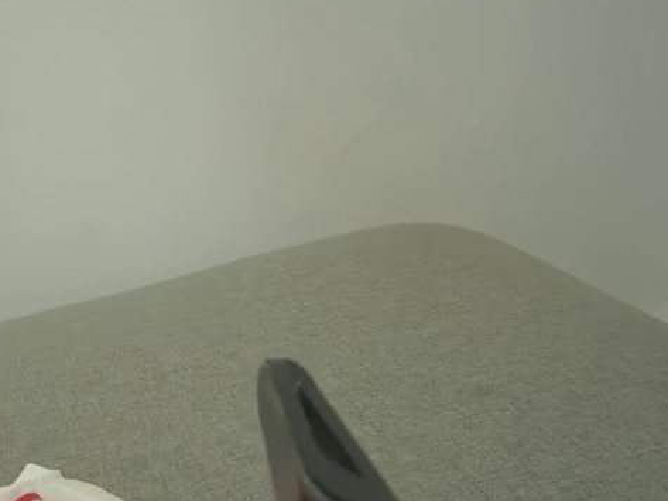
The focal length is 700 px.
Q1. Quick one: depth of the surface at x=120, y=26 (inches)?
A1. About 21.6 in.

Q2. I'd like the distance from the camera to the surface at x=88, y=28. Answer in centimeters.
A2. About 53.9 cm.

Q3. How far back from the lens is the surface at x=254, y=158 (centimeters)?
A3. About 63.2 cm.

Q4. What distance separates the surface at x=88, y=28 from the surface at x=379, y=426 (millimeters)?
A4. About 400 mm.

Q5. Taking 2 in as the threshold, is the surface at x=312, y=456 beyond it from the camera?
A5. Yes.

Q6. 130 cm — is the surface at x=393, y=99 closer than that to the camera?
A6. Yes.

